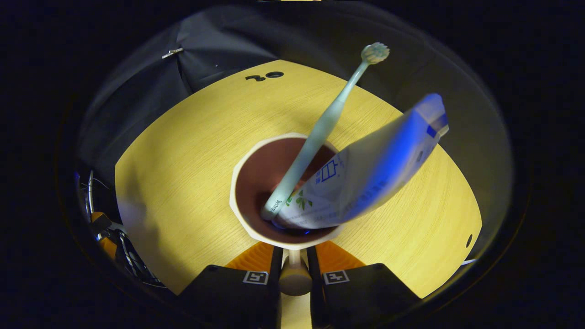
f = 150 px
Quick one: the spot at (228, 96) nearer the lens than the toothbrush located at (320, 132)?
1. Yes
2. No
2
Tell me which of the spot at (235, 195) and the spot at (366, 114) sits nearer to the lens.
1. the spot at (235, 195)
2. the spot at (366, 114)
1
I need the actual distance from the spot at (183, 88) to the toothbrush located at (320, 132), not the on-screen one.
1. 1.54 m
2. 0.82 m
2
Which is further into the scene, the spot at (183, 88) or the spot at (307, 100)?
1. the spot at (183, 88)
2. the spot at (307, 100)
1
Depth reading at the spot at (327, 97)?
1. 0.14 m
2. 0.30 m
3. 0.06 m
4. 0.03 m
2
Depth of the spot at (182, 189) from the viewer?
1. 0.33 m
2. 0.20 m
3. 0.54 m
2
